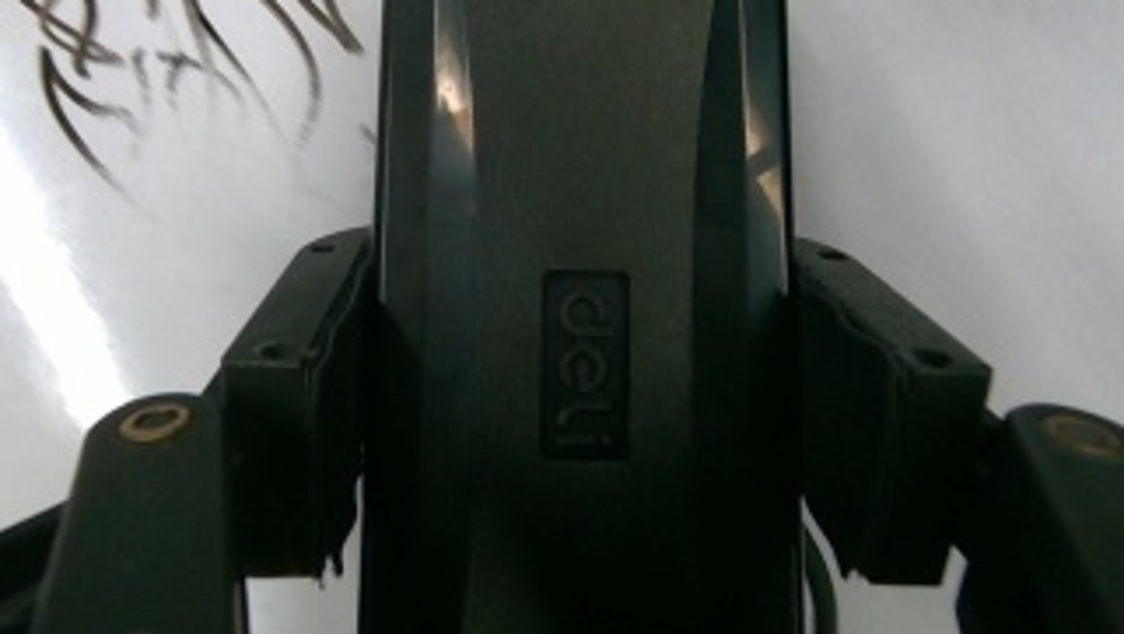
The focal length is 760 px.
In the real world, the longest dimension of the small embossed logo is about two centimetres.
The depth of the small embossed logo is eight centimetres.
